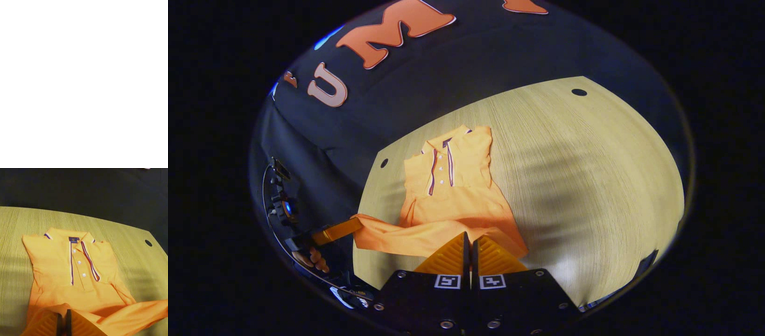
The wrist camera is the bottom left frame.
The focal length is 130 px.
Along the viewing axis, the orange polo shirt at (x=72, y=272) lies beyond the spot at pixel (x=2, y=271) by 0.07 m.
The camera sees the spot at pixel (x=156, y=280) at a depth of 0.45 m.
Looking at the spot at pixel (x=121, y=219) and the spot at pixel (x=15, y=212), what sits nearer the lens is the spot at pixel (x=15, y=212).
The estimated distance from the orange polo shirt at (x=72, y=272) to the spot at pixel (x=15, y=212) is 0.37 m.
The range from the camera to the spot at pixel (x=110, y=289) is 0.35 m.
